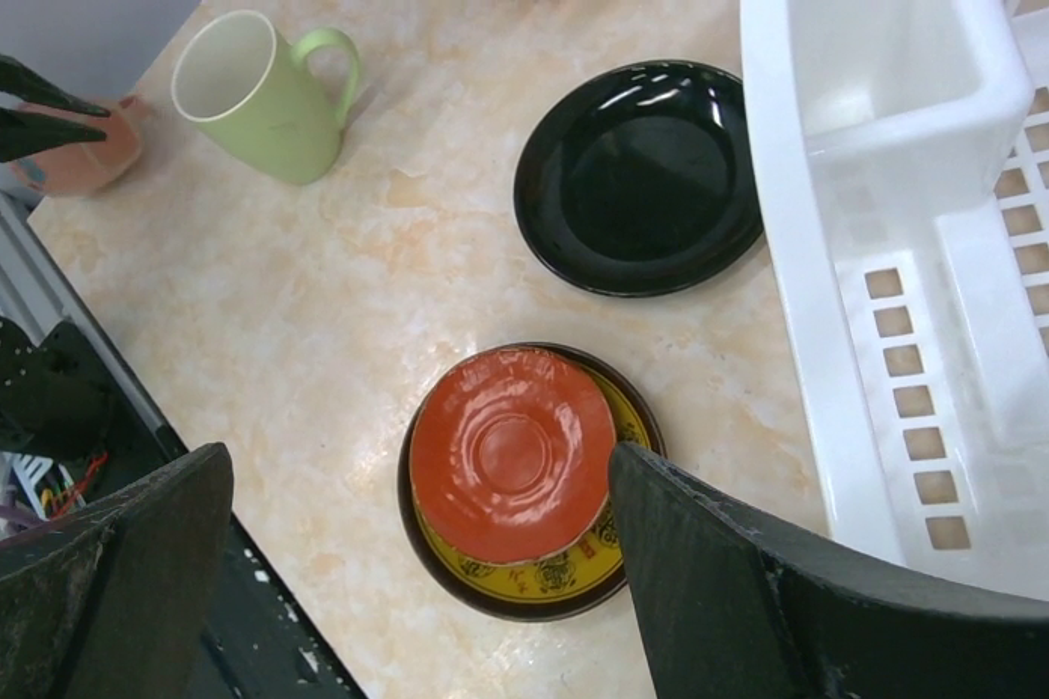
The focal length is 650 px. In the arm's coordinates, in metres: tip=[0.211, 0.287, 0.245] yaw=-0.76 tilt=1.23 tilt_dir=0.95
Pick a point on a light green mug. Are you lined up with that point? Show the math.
Light green mug: pixel (226, 61)
Where the gripper would land if it went straight down: (576, 531)
Error right in the picture ~ -0.199 m
Error up in the picture ~ 0.305 m
Picture right, in the arm's axes = (cos(yaw), sin(yaw)) = (cos(-0.76), sin(-0.76)) = (0.725, -0.689)
Picture up, in the arm's axes = (-sin(yaw), cos(yaw)) = (0.689, 0.725)
Move = error right * picture right + error up * picture up = -0.199 * (0.725, -0.689) + 0.305 * (0.689, 0.725) = (0.066, 0.358) m
New position = tip + move = (0.211, 0.287) + (0.066, 0.358) = (0.277, 0.645) m
Length of the move = sqrt(0.066**2 + 0.358**2) = 0.364 m
Lined up (within 0.02 m)? 0.364 >= 0.02, so no
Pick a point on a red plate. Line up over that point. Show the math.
Red plate: pixel (514, 425)
Where the gripper would land if it went straight down: (576, 531)
Error right in the picture ~ -0.030 m
Error up in the picture ~ 0.058 m
Picture right, in the arm's axes = (cos(yaw), sin(yaw)) = (cos(-0.76), sin(-0.76)) = (0.725, -0.689)
Picture up, in the arm's axes = (-sin(yaw), cos(yaw)) = (0.689, 0.725)
Move = error right * picture right + error up * picture up = -0.030 * (0.725, -0.689) + 0.058 * (0.689, 0.725) = (0.018, 0.063) m
New position = tip + move = (0.211, 0.287) + (0.018, 0.063) = (0.229, 0.350) m
Length of the move = sqrt(0.018**2 + 0.063**2) = 0.066 m
Lined up before moving (within 0.02 m)? 0.066 >= 0.02, so no
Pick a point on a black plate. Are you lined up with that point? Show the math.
Black plate: pixel (635, 192)
Where the gripper would land if it went straight down: (576, 531)
Error right in the picture ~ 0.047 m
Error up in the picture ~ 0.193 m
Picture right, in the arm's axes = (cos(yaw), sin(yaw)) = (cos(-0.76), sin(-0.76)) = (0.725, -0.689)
Picture up, in the arm's axes = (-sin(yaw), cos(yaw)) = (0.689, 0.725)
Move = error right * picture right + error up * picture up = 0.047 * (0.725, -0.689) + 0.193 * (0.689, 0.725) = (0.167, 0.108) m
New position = tip + move = (0.211, 0.287) + (0.167, 0.108) = (0.378, 0.395) m
Length of the move = sqrt(0.167**2 + 0.108**2) = 0.199 m
Lined up (within 0.02 m)? 0.199 >= 0.02, so no
